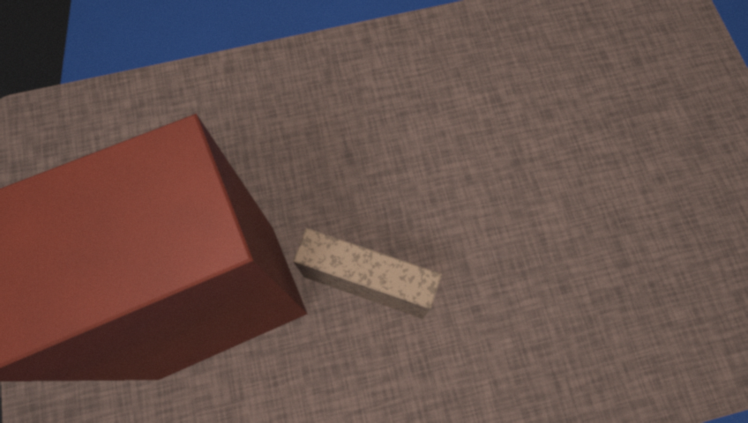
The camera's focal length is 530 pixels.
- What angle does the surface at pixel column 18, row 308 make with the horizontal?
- 0 deg.
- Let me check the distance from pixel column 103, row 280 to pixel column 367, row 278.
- 11.7 cm.
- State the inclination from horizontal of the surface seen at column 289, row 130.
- 0 deg.
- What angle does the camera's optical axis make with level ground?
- 73 deg.
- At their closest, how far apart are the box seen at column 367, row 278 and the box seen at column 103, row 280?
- 0.5 cm.
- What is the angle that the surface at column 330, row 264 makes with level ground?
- 0 deg.
